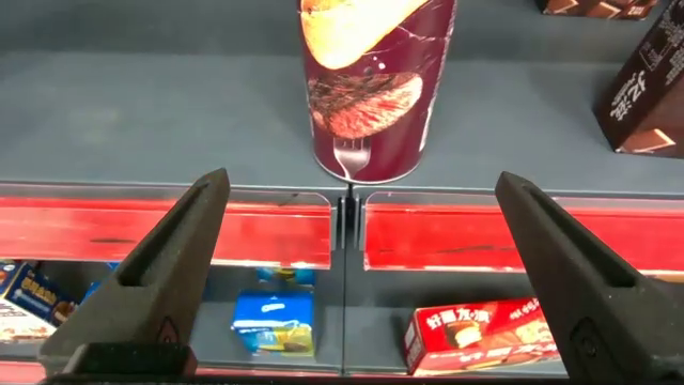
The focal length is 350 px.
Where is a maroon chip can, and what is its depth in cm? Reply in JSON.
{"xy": [379, 85], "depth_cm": 14.8}
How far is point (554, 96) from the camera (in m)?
0.241
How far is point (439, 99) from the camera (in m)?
0.239
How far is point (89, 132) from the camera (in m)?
0.222
